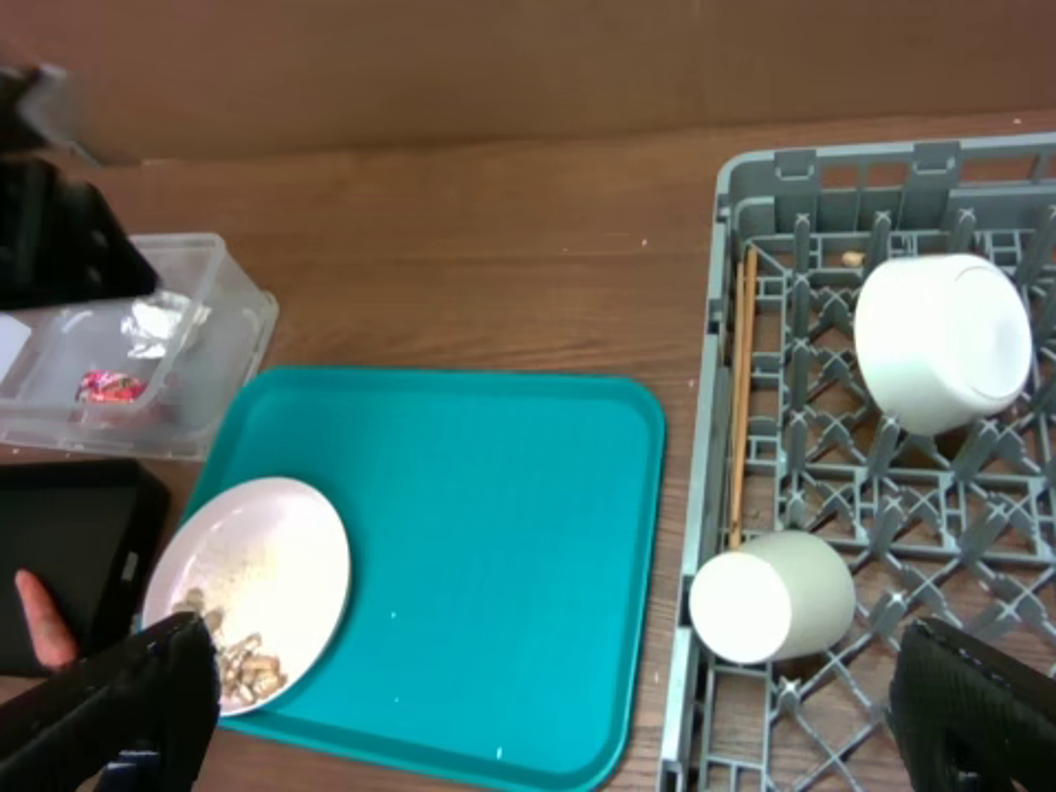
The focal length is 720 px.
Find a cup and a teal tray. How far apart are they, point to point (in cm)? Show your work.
Cup: pixel (942, 337), depth ≈ 41.5 cm
Teal tray: pixel (487, 471), depth ≈ 58.2 cm
Difference across the image ≈ 29.7 cm
Depth difference = 58.2 − 41.5 = 16.7 cm
Straight-line distance = √(difference across the image² + depth difference²) = √(29.7² + 16.7²) = 34.1 cm
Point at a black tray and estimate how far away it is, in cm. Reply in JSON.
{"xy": [62, 520], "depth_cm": 67.8}
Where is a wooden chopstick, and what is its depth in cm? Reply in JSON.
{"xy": [751, 256], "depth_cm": 58.0}
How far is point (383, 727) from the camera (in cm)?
50.4
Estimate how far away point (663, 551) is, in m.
0.512
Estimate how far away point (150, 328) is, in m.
0.711
